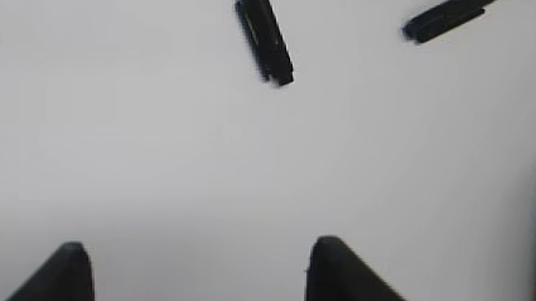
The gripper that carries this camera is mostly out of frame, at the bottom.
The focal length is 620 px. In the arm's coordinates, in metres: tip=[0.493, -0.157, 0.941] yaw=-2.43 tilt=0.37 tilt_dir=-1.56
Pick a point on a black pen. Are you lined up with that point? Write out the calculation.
Black pen: pixel (464, 8)
Spot straight below the gripper: (111, 167)
Error right in the image: about 0.168 m
Error up in the image: about 0.072 m
Image right, in the arm's axes = (cos(yaw), sin(yaw)) = (cos(-2.43), sin(-2.43)) = (-0.757, -0.653)
Image up, in the arm's axes = (-sin(yaw), cos(yaw)) = (0.653, -0.757)
Move = error right * image right + error up * image up = 0.168 * (-0.757, -0.653) + 0.072 * (0.653, -0.757) = (-0.080, -0.164) m
New position = tip + move = (0.493, -0.157) + (-0.080, -0.164) = (0.413, -0.321) m
Distance to move = sqrt((-0.080)^2 + (-0.164)^2) = 0.182 m
Lined up (within 0.02 m)? 0.182 >= 0.02, so no
